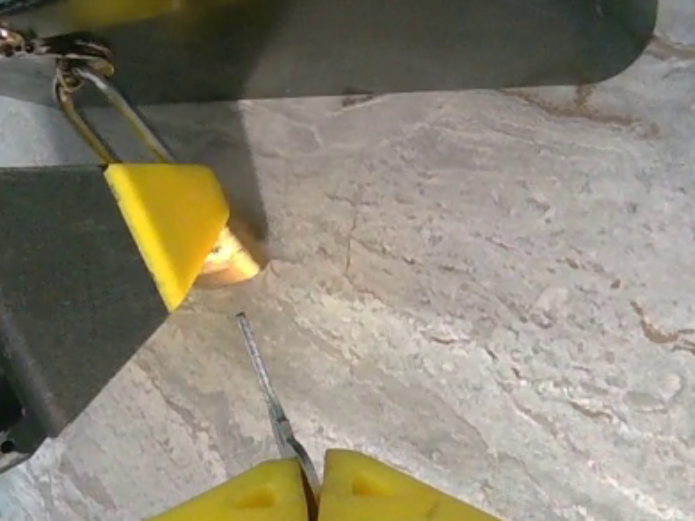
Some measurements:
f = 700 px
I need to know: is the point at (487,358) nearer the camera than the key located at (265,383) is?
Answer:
yes
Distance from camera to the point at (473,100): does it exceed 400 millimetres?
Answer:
no
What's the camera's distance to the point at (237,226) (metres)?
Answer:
approximately 0.201 metres
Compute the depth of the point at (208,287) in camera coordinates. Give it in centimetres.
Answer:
approximately 20.6 centimetres
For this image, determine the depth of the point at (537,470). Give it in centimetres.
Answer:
approximately 14.9 centimetres
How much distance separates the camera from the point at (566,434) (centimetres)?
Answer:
approximately 14.6 centimetres
